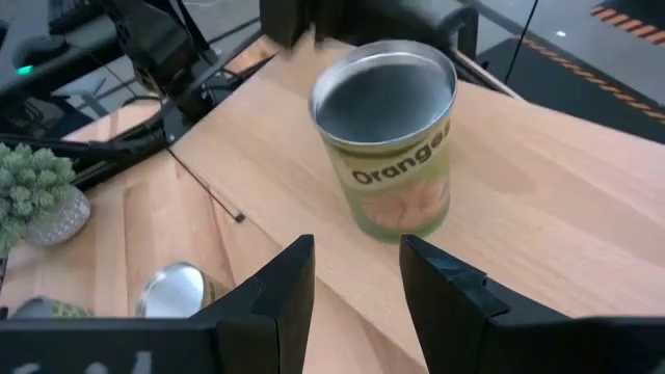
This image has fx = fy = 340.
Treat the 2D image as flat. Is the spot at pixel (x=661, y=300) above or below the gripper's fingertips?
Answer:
Below.
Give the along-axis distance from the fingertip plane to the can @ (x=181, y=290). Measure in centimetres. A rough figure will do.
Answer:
15 cm.
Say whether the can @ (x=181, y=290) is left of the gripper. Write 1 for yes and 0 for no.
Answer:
1
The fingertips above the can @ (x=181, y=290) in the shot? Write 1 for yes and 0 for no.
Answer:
1.
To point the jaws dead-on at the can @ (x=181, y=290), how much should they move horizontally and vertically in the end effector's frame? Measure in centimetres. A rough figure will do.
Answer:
14 cm to the left / 13 cm down.
